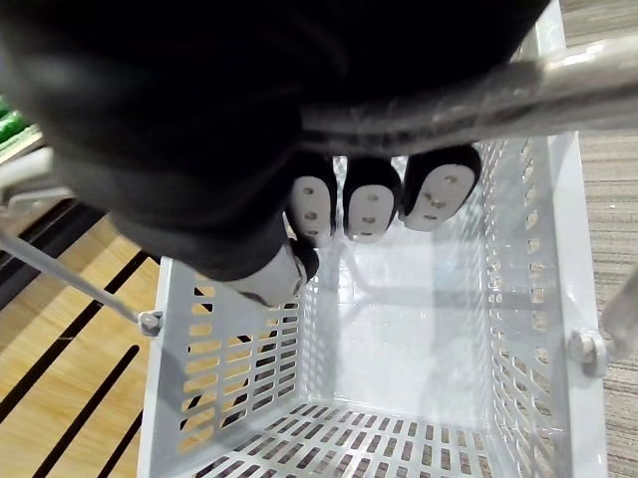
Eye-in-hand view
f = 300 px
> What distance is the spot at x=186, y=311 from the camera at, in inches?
8.9 in, roughly.
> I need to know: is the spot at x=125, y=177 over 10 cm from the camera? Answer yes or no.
No.
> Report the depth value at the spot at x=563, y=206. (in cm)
12.8 cm.
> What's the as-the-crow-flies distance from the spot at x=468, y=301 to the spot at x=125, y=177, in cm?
It's about 33.1 cm.
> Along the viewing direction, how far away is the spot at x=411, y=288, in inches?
The depth is 13.4 in.
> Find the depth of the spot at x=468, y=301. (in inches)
Maybe 12.3 in.
